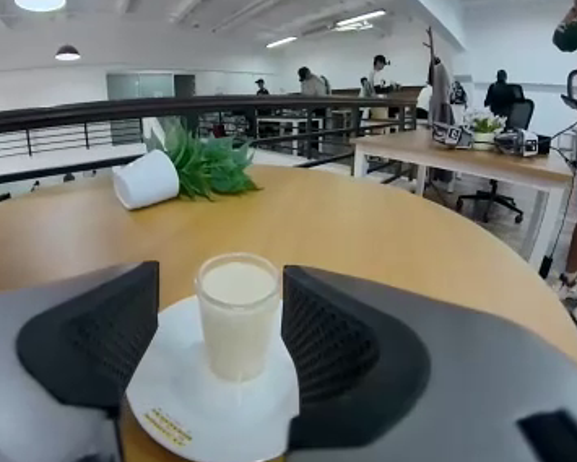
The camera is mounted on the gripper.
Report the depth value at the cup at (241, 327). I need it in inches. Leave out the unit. 5.9
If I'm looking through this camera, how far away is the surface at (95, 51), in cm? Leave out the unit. 337.2
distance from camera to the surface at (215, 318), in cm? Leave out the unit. 14.8
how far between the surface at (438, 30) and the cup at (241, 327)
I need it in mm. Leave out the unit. 4649
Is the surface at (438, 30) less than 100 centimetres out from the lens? nope
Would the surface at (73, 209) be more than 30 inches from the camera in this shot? nope
